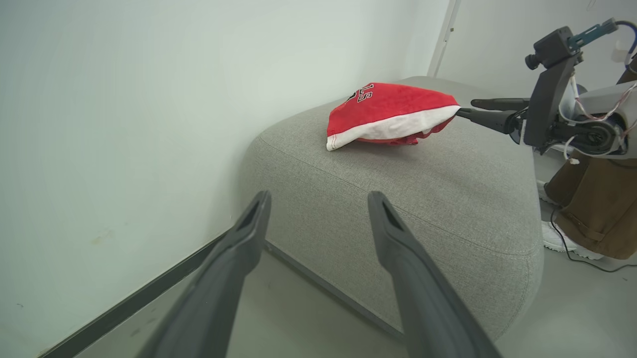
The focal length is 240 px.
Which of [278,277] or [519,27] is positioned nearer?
[278,277]

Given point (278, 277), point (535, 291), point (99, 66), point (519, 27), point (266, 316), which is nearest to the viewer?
point (99, 66)

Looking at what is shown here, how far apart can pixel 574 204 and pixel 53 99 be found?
4.041 feet

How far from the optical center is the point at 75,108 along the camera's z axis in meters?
0.28

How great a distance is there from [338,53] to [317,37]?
0.11 meters

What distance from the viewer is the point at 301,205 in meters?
0.43

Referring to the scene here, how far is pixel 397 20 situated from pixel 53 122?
1012mm

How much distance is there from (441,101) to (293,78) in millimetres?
360

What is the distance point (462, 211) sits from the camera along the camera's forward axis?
0.35m

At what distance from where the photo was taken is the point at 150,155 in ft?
1.26

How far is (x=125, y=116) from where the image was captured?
1.086ft

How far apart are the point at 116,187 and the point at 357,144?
39.8cm

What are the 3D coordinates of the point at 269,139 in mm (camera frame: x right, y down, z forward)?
(-95, -97, 467)

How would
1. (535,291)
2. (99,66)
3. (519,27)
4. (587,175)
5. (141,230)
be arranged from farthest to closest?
(519,27)
(587,175)
(141,230)
(535,291)
(99,66)

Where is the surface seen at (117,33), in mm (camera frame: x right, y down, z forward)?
(-251, -195, 284)

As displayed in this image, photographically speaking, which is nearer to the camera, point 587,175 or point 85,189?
point 85,189

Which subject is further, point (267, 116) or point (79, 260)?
point (267, 116)

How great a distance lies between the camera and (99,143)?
1.047 ft

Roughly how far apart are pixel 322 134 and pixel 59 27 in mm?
373

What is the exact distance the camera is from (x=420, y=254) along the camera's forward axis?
0.09 metres

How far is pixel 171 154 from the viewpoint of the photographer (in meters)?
0.41

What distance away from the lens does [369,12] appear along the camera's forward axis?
69.7 centimetres

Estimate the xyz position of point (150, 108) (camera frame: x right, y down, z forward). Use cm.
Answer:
(-25.4, -12.2, 35.5)
